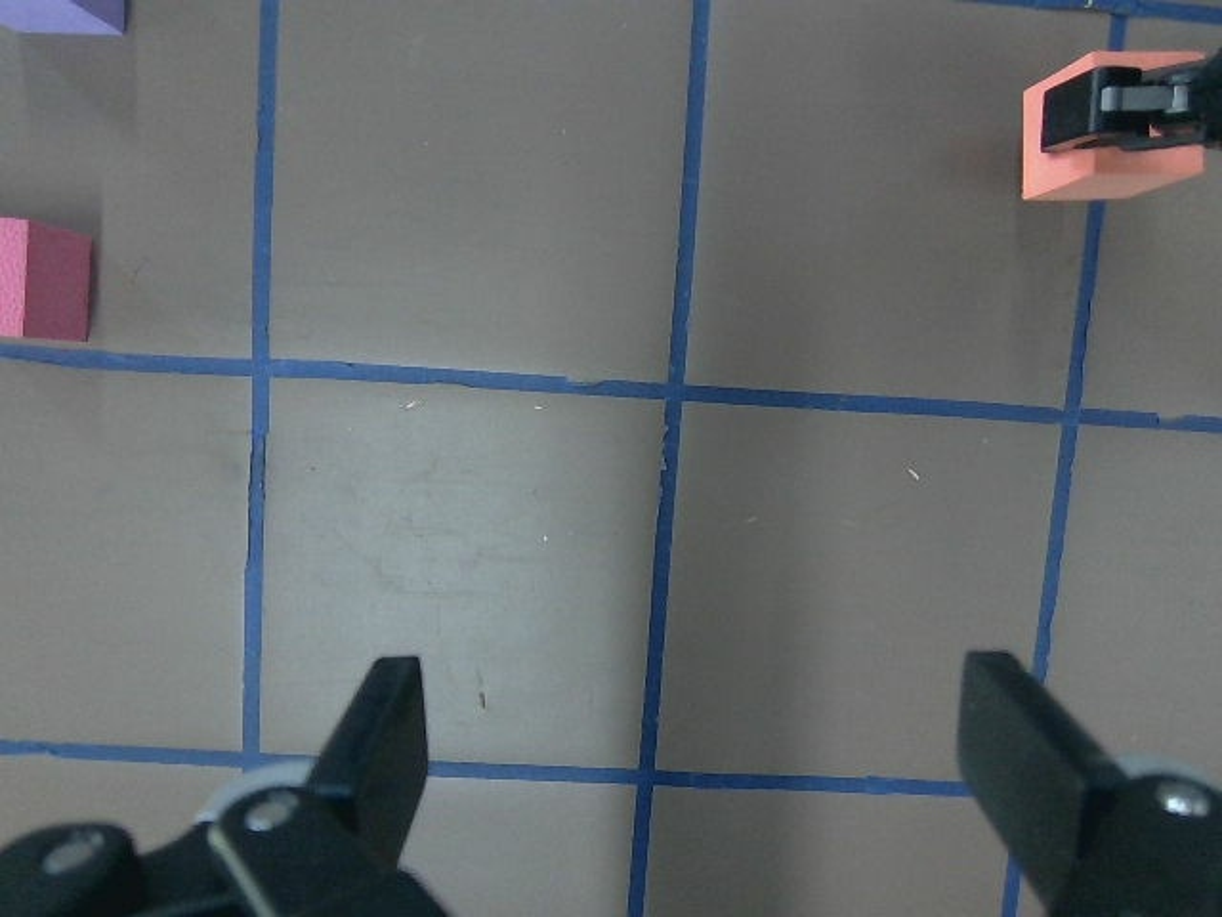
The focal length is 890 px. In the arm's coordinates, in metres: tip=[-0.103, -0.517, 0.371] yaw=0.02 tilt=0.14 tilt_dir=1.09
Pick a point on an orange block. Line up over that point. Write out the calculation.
Orange block: at (1100, 172)
Spot straight below the gripper: (620, 467)
Gap right in the image ~ 0.240 m
Gap up in the image ~ 0.150 m
Image right, in the arm's axes = (cos(yaw), sin(yaw)) = (cos(0.02), sin(0.02)) = (1.000, 0.020)
Image up, in the arm's axes = (-sin(yaw), cos(yaw)) = (-0.020, 1.000)
Move = gap right * image right + gap up * image up = 0.240 * (1.000, 0.020) + 0.150 * (-0.020, 1.000) = (0.237, 0.155) m
Goal = tip + move = (-0.103, -0.517) + (0.237, 0.155) = (0.134, -0.362) m
Length of the move = sqrt(0.237**2 + 0.155**2) = 0.283 m
Lined up to begin with (within 0.02 m)? 0.283 >= 0.02, so no
